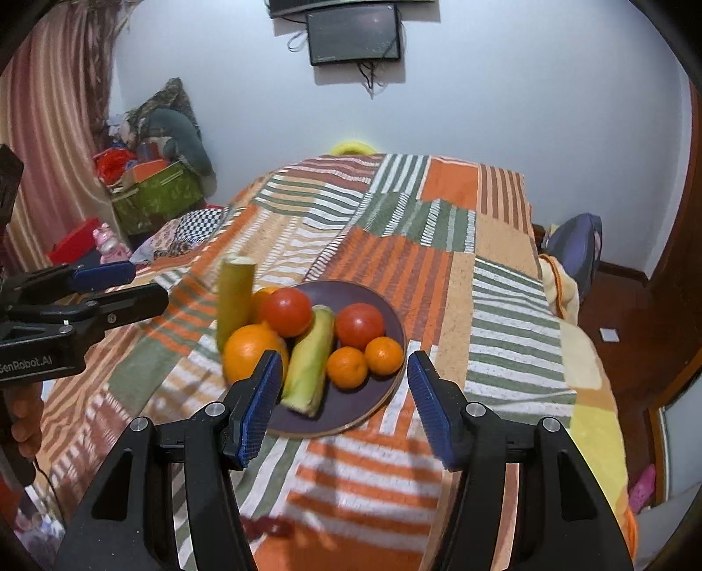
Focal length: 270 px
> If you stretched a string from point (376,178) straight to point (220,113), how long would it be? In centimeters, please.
124.1 cm.
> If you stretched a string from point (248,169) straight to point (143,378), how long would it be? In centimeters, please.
141.6 cm.
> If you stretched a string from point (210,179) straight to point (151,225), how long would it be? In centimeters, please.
49.3 cm.
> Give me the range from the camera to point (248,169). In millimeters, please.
1383 mm.
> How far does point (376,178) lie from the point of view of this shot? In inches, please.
20.5 in.
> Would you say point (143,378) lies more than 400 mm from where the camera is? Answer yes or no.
No.
